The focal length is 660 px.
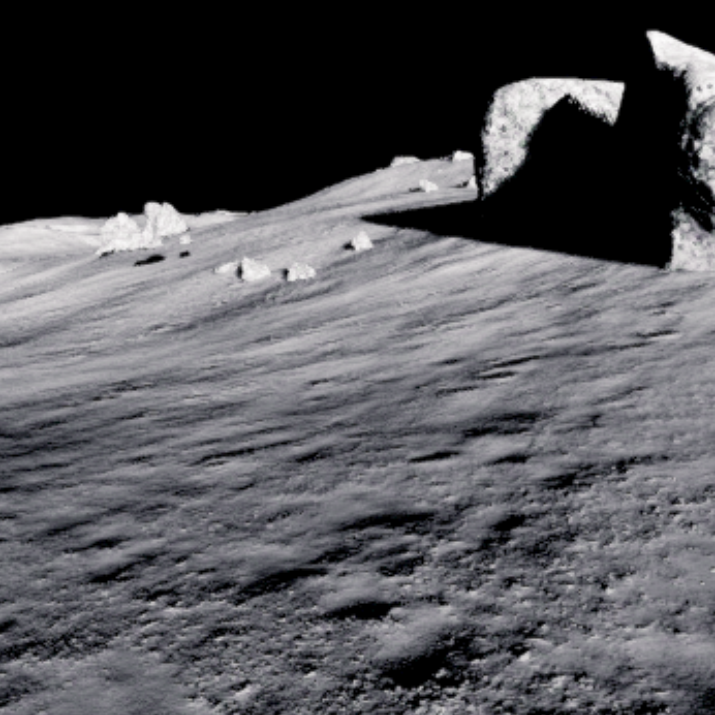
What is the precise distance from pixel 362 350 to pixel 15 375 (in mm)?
16408

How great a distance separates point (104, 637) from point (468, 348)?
40.7 ft

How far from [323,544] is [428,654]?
243 cm

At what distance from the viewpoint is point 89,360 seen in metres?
27.1

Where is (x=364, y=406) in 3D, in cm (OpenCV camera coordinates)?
(8, 98, 1390)

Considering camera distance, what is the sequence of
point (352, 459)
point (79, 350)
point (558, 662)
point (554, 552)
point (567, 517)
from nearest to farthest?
point (558, 662) → point (554, 552) → point (567, 517) → point (352, 459) → point (79, 350)

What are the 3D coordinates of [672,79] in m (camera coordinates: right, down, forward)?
(9.46, -8.52, 21.01)

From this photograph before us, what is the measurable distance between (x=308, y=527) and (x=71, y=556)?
3.17 m

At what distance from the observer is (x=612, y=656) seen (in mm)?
5705

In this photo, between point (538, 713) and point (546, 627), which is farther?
point (546, 627)

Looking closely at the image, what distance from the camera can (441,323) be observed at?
807 inches

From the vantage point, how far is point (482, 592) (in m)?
6.76

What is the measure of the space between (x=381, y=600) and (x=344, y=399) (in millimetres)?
8051

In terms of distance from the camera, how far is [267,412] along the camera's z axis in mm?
14565

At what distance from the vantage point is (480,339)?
58.5ft

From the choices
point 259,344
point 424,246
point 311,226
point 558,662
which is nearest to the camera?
point 558,662

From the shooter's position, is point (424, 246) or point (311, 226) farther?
point (311, 226)

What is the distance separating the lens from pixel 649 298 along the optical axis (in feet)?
61.1

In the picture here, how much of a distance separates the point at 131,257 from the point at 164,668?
224ft

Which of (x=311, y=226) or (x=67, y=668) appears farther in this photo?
(x=311, y=226)

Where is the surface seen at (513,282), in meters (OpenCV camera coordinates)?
(5.34, -2.70, 23.95)

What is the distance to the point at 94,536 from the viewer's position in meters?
9.09

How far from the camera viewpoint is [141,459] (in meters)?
12.4
